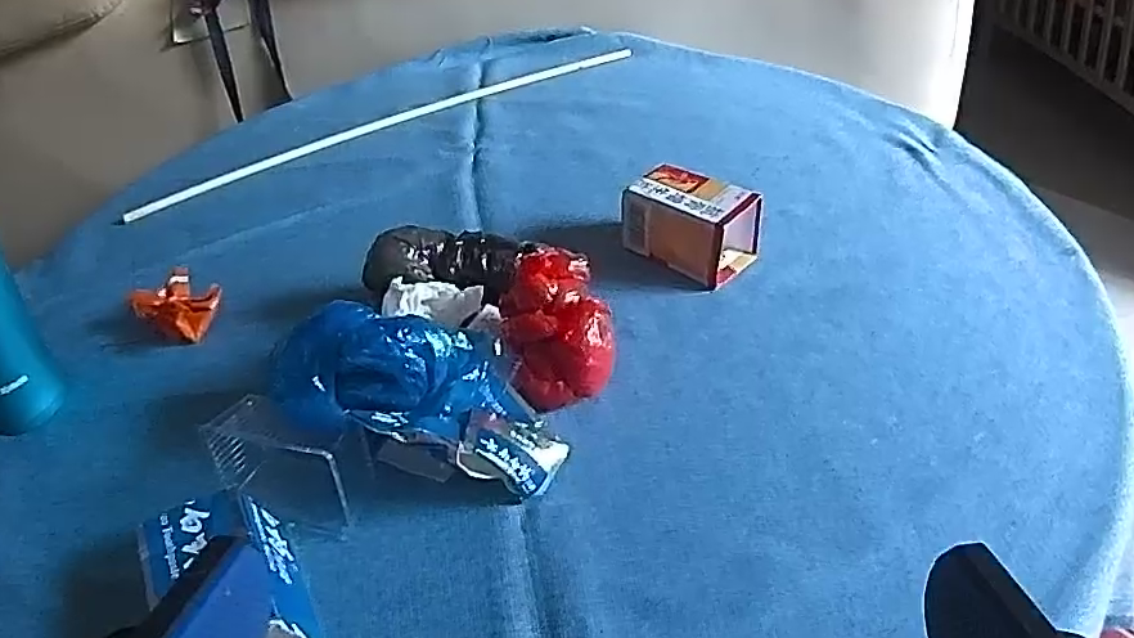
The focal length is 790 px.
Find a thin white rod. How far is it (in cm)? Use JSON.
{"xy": [378, 126], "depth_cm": 74.8}
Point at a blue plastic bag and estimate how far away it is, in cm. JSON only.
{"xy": [374, 369], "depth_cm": 37.9}
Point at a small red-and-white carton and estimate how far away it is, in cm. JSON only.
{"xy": [692, 221], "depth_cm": 49.5}
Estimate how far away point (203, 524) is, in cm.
31.9
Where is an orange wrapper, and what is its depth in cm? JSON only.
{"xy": [178, 305], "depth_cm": 48.9}
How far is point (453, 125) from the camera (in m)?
0.74
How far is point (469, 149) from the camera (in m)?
0.69
